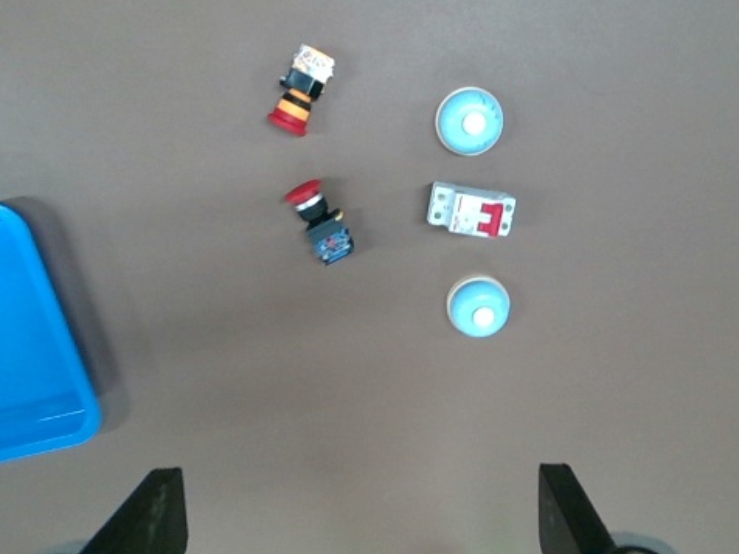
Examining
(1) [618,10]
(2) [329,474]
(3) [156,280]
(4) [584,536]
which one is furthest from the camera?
(2) [329,474]

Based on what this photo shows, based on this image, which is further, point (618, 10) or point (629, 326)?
point (629, 326)

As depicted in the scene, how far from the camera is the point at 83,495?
0.700 m

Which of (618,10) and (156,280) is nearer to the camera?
(618,10)

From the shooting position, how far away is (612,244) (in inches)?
23.92

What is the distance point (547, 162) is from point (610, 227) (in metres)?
0.097

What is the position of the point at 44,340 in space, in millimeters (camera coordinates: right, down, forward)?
(-338, 66, 641)

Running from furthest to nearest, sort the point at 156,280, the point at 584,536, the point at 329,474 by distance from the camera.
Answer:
the point at 329,474
the point at 156,280
the point at 584,536

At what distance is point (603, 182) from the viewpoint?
0.589 meters

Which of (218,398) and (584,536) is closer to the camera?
(584,536)

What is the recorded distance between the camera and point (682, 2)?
538 mm

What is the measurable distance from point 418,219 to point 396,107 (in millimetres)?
112

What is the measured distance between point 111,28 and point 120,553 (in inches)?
21.71

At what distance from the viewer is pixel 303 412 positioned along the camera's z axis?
667 millimetres

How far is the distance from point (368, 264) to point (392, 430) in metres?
0.193

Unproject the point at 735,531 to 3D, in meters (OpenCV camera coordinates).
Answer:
(0.442, 0.309, 0.708)

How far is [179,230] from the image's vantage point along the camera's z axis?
23.94 inches

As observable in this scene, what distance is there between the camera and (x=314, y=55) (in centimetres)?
53.4

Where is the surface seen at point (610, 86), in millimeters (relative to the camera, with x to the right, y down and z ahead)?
(233, -184, 561)

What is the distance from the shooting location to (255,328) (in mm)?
638

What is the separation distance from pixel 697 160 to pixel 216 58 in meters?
0.480

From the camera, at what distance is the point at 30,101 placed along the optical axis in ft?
1.882

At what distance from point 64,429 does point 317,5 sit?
50.2cm
